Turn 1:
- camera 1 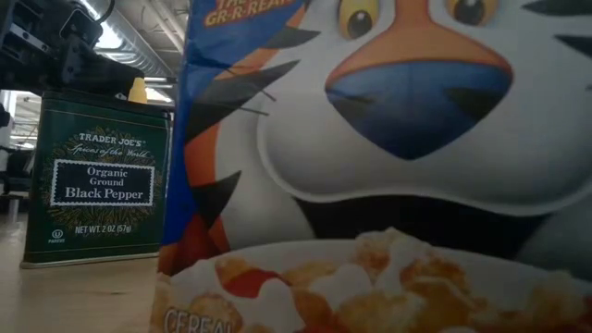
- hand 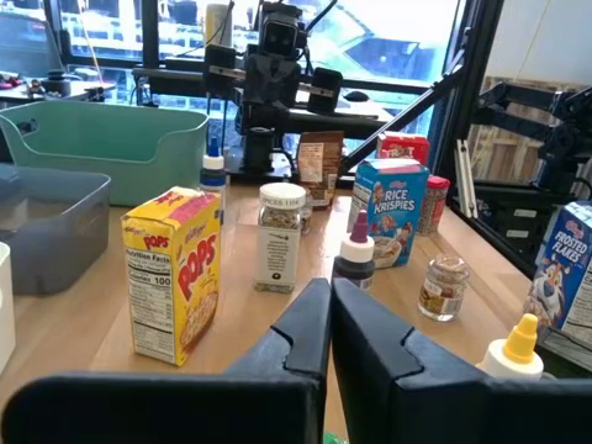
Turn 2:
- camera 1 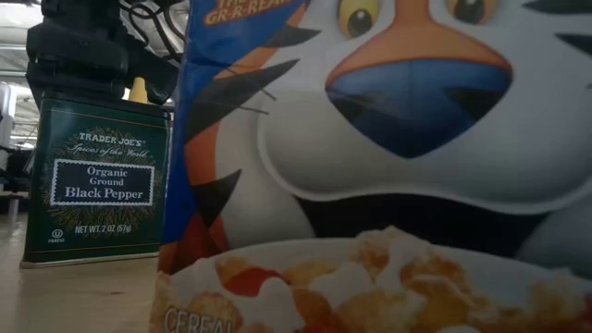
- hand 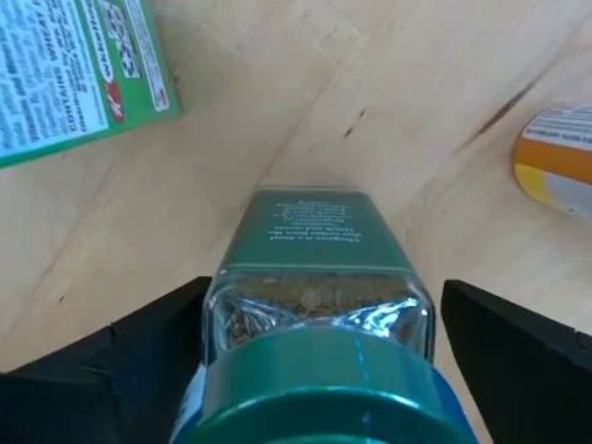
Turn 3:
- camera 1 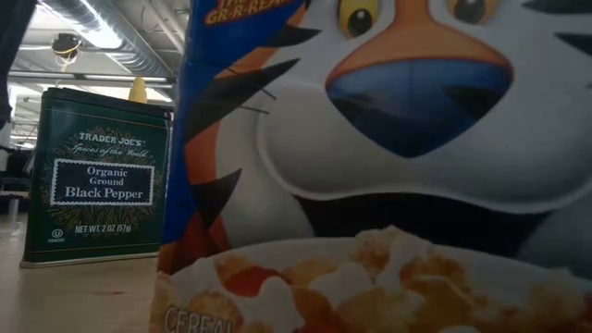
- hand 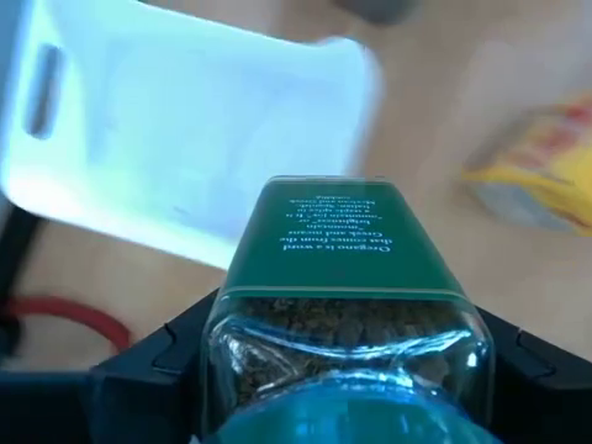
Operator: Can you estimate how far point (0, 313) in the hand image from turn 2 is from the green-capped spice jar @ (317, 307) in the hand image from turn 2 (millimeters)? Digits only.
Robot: 157
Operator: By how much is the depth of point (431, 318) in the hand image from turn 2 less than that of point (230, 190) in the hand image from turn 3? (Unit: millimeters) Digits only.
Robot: 223
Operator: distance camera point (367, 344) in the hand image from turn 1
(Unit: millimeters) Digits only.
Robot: 69
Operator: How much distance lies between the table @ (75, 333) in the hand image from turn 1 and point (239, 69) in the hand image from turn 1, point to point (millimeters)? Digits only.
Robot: 403
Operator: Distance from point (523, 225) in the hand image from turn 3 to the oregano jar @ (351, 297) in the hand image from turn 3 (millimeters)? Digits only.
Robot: 271
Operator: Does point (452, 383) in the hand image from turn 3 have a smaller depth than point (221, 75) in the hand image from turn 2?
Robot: yes
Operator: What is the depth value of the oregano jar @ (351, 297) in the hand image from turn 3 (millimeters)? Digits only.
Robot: 68
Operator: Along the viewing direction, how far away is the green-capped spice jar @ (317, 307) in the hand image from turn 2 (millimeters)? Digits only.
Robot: 73
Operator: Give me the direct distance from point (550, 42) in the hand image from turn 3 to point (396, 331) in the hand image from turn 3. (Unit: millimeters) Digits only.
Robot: 308
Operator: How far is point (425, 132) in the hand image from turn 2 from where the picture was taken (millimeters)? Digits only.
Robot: 142
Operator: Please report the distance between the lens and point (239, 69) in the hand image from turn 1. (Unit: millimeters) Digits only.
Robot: 567
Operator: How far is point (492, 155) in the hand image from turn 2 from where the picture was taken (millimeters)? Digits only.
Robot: 145
